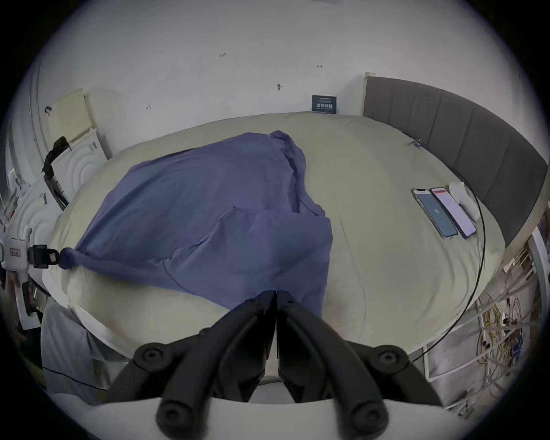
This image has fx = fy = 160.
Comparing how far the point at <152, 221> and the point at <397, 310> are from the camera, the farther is the point at <152, 221>.
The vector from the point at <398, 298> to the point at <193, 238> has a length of 30.3 cm.
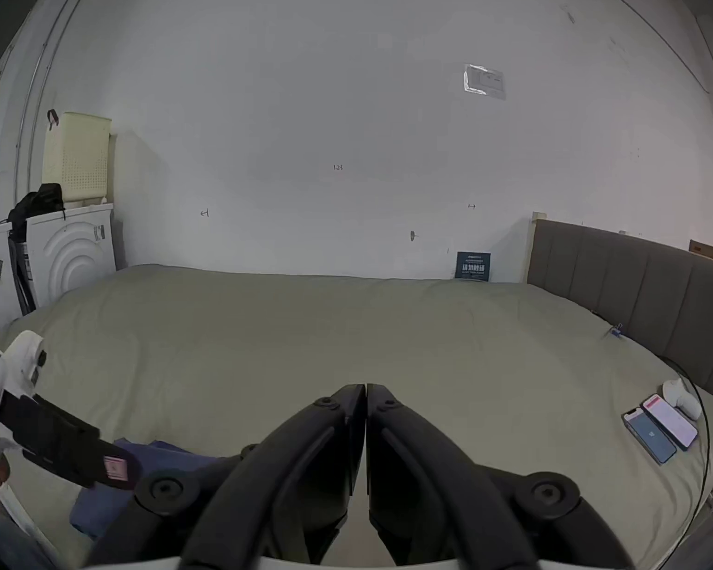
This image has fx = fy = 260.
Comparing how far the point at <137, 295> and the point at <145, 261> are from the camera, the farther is the point at <145, 261>.
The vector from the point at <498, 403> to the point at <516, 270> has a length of 100.5 cm.
